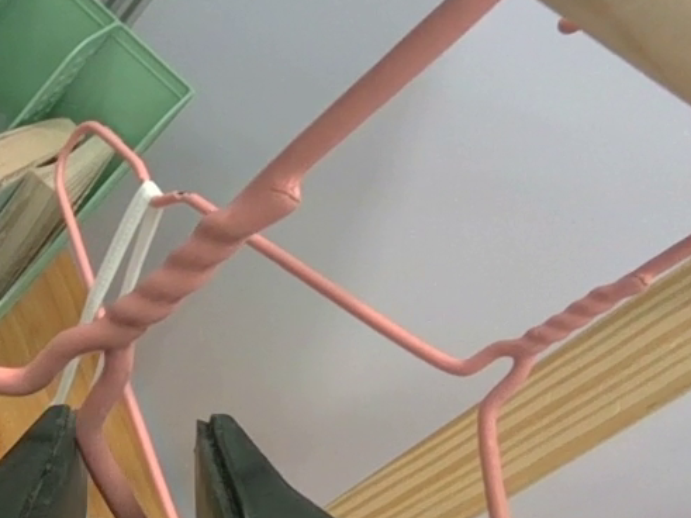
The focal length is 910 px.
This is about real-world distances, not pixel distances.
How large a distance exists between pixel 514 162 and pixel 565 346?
26.3 centimetres

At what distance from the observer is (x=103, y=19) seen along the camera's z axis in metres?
0.721

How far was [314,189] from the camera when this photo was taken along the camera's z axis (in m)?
0.788

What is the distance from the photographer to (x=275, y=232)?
803mm

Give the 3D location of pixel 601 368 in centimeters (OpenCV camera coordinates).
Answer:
(11.3, 5.1, 44.5)

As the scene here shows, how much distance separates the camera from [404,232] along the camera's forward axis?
2.415 ft

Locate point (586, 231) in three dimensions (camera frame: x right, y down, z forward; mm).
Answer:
(155, -17, 660)

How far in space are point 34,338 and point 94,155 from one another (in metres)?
0.218

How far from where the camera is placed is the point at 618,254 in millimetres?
646

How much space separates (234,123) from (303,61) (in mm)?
87

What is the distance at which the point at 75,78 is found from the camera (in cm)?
72.9

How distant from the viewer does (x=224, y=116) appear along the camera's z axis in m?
0.863

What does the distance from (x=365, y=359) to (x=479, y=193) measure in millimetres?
154

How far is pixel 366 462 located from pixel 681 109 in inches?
12.89

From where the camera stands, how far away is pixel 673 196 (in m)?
0.634

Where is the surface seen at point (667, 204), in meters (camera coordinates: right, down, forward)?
(0.197, -0.032, 0.635)

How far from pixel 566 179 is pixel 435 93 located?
0.127m

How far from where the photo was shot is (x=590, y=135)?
2.192 ft
